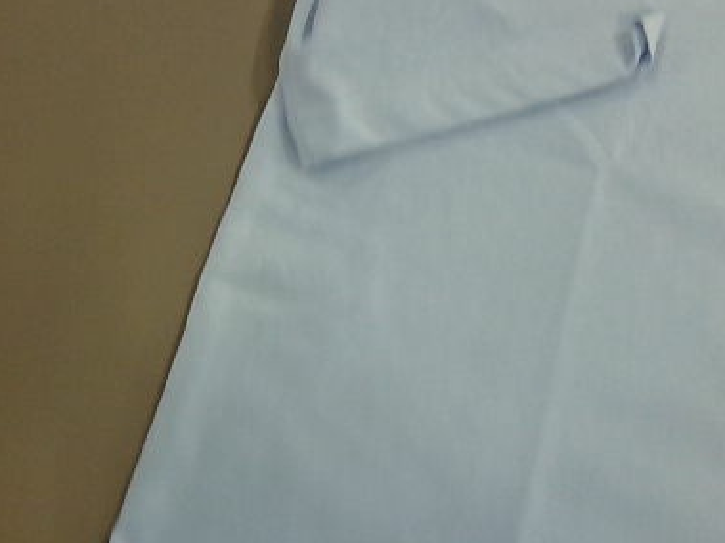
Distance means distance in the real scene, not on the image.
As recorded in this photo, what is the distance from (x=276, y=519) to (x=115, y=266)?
0.10 meters

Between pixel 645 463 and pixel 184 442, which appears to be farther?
pixel 645 463

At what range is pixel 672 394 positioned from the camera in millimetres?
358

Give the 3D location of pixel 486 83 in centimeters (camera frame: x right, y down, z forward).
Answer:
(5.0, -7.6, 36.3)

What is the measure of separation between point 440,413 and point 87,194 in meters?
0.15

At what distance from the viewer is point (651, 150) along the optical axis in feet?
1.25

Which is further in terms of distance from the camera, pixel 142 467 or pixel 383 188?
pixel 383 188

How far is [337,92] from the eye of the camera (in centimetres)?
34.4

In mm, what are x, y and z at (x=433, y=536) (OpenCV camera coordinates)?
(25, 92, 310)

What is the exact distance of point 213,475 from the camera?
297 mm

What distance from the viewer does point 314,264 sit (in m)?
0.32

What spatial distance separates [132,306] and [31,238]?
41 millimetres

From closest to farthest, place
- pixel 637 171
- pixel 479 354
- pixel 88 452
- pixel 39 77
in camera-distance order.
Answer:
pixel 88 452 < pixel 39 77 < pixel 479 354 < pixel 637 171

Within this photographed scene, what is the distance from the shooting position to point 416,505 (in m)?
0.31

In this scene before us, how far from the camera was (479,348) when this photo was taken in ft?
1.10

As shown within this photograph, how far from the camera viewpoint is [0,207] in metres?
0.29

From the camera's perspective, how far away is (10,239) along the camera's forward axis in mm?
294

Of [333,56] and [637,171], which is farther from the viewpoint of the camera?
[637,171]

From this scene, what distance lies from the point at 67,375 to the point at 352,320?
0.10m

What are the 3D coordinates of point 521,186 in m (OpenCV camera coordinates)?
(0.064, -0.034, 0.361)

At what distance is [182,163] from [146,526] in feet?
0.41

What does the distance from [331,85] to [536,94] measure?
86mm

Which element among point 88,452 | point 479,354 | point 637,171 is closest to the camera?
point 88,452
